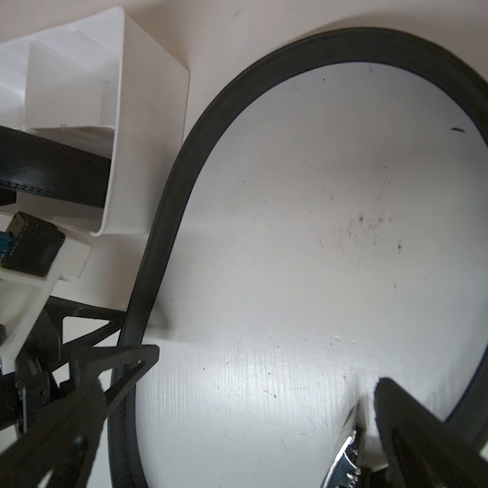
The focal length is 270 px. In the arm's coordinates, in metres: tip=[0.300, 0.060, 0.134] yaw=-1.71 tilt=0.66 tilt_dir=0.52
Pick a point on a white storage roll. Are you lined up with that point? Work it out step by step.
White storage roll: pixel (152, 84)
Going straight down, the gripper lands at: (306, 318)
Gap right in the picture ≈ -0.119 m
Gap up in the picture ≈ 0.178 m
Picture right, in the arm's axes = (cos(yaw), sin(yaw)) = (cos(-1.71), sin(-1.71)) = (-0.139, -0.990)
Picture up, in the arm's axes = (-sin(yaw), cos(yaw)) = (0.990, -0.139)
Move = gap right × picture right + gap up × picture up = -0.119 × (-0.139, -0.990) + 0.178 × (0.990, -0.139) = (0.193, 0.093) m
New position = tip + move = (0.300, 0.060) + (0.193, 0.093) = (0.493, 0.153) m
Distance to move = √(0.193² + 0.093²) = 0.214 m
Lined up (within 0.02 m)? 0.214 ≥ 0.02, so no
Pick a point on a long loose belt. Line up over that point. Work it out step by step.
Long loose belt: pixel (367, 39)
Going straight down, the gripper lands at: (306, 318)
Gap right in the picture ≈ 0.045 m
Gap up in the picture ≈ 0.185 m
Picture right, in the arm's axes = (cos(yaw), sin(yaw)) = (cos(-1.71), sin(-1.71)) = (-0.139, -0.990)
Picture up, in the arm's axes = (-sin(yaw), cos(yaw)) = (0.990, -0.139)
Move = gap right × picture right + gap up × picture up = 0.045 × (-0.139, -0.990) + 0.185 × (0.990, -0.139) = (0.177, -0.070) m
New position = tip + move = (0.300, 0.060) + (0.177, -0.070) = (0.477, -0.010) m
Distance to move = √(0.177² + (-0.070)²) = 0.190 m
Lined up to begin with (within 0.02 m)? 0.190 ≥ 0.02, so no
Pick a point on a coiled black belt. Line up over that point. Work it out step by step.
Coiled black belt: pixel (30, 169)
Going straight down, the gripper lands at: (306, 318)
Gap right in the picture ≈ -0.171 m
Gap up in the picture ≈ 0.100 m
Picture right, in the arm's axes = (cos(yaw), sin(yaw)) = (cos(-1.71), sin(-1.71)) = (-0.139, -0.990)
Picture up, in the arm's axes = (-sin(yaw), cos(yaw)) = (0.990, -0.139)
Move = gap right × picture right + gap up × picture up = -0.171 × (-0.139, -0.990) + 0.100 × (0.990, -0.139) = (0.123, 0.155) m
New position = tip + move = (0.300, 0.060) + (0.123, 0.155) = (0.423, 0.215) m
Distance to move = √(0.123² + 0.155²) = 0.198 m
Lined up to begin with (within 0.02 m)? 0.198 ≥ 0.02, so no
